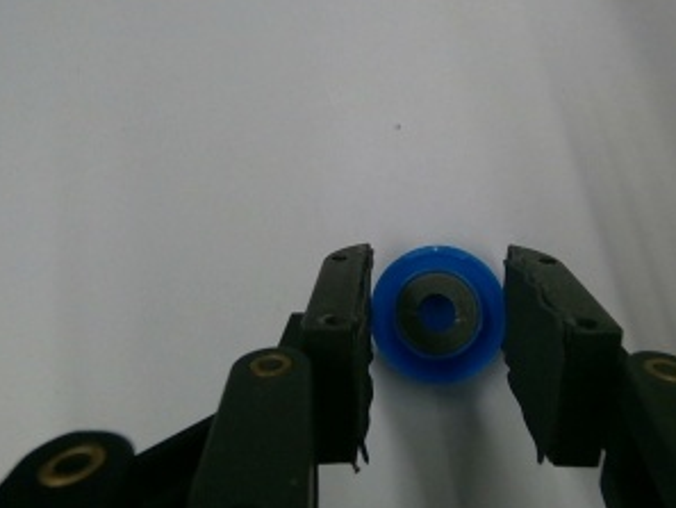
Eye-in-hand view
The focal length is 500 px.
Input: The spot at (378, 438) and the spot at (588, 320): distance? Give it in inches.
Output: 2.3
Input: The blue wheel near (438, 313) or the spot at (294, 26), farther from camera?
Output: spot at (294, 26)
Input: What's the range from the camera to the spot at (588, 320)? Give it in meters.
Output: 0.068
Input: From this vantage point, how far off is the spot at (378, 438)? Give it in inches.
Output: 4.3
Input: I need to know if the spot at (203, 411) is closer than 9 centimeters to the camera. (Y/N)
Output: N
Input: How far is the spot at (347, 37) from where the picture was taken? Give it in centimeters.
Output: 13.8
